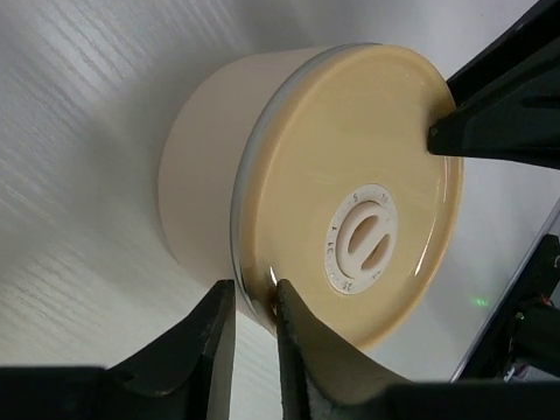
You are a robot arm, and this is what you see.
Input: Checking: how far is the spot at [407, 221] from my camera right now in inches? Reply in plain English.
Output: The camera's distance to the spot at [407, 221] comes out to 7.1 inches.
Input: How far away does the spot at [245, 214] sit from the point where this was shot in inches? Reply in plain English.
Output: The spot at [245, 214] appears at a camera distance of 5.1 inches.
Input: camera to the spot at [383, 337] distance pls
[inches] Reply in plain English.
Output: From the look of it, the spot at [383, 337] is 7.2 inches from the camera.
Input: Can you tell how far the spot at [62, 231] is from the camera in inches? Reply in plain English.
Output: From the viewpoint of this photo, the spot at [62, 231] is 6.4 inches away.
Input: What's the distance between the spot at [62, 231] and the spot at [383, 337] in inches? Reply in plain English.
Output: The vector from the spot at [62, 231] to the spot at [383, 337] has a length of 5.1 inches.
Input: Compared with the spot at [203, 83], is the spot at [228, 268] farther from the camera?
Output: no
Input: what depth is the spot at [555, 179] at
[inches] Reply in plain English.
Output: From where the picture was taken, the spot at [555, 179] is about 18.6 inches away.
